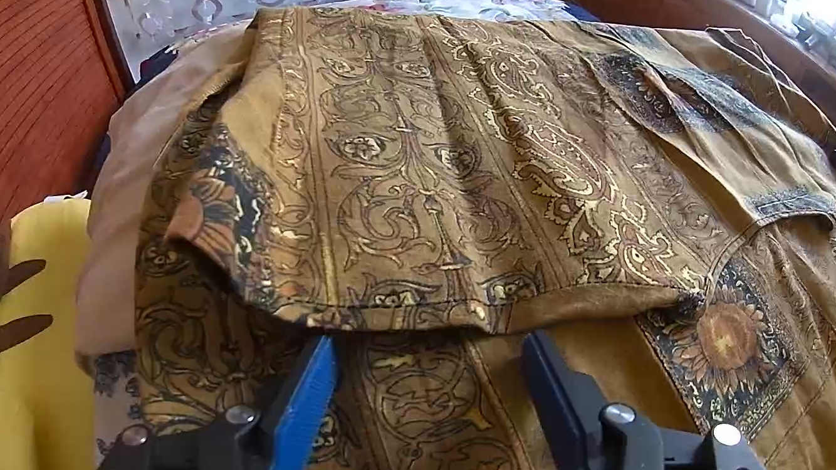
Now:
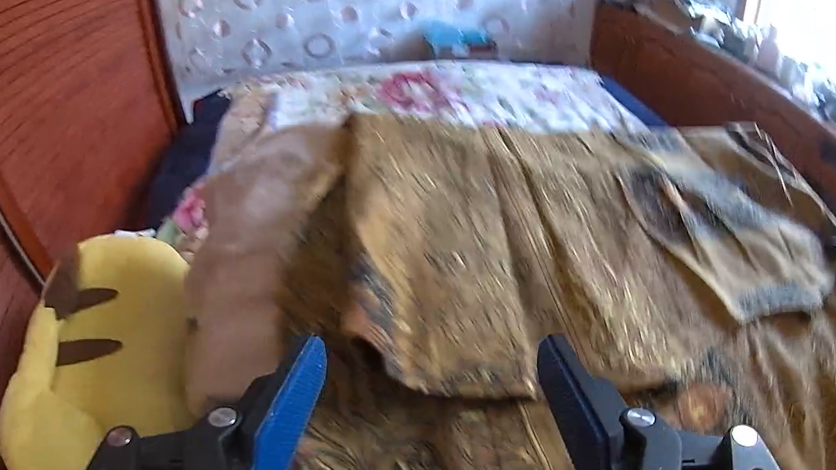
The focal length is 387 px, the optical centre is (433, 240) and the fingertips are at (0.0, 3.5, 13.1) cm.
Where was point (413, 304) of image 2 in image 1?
[302, 204]
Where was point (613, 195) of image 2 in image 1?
[582, 78]
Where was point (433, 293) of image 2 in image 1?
[332, 188]
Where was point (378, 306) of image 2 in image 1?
[234, 202]
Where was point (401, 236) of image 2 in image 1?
[295, 122]
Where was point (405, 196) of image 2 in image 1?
[307, 80]
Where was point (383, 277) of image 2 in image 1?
[256, 168]
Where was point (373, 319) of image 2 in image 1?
[215, 218]
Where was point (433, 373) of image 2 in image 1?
[326, 297]
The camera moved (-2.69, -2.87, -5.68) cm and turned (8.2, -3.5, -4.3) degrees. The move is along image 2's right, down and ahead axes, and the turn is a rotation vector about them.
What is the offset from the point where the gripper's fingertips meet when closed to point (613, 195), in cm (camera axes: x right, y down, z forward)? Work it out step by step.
Same point in image 1: (582, 78)
Lens distortion: too large to triangulate
Depth by eye: about 28.4 cm
Right of the camera: about 14.4 cm
Down from the camera: about -3.6 cm
Offset = (right, down, depth) - fingertips = (14.4, -3.6, 28.4) - (0.0, 3.5, 13.1) = (14.4, -7.1, 15.3) cm
Between the fingers? no
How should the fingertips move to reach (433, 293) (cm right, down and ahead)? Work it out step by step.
Same point in image 1: (332, 188)
Lens distortion: small
Corrected for the turn = (332, 188) rotated by (-8.2, 3.5, 4.3) degrees = (360, 238)
Shift in x = 360 - 433 = -73 px
Pixels from centre = 360 - 433 = -73 px
Depth = (focal length * move right - pixels from centre * move ahead) / shift = (387 * (-2.69) - (-73) * (-5.68)) / (-73) = (-1041.03 - 414.64) / (-73) = -1455.67 / (-73) = 19.9 cm
Right of the camera = (x - centre x) * depth / focal length = (433 - 433) * 19.9 / 387 = 0.0 cm
Down from the camera = (y - centre y) * depth / focal length = (293 - 240) * 19.9 / 387 = 2.7 cm
Offset = (right, down, depth) - fingertips = (0.0, 2.7, 19.9) - (0.0, 3.5, 13.1) = (0.0, -0.8, 6.8) cm
Between the fingers? no
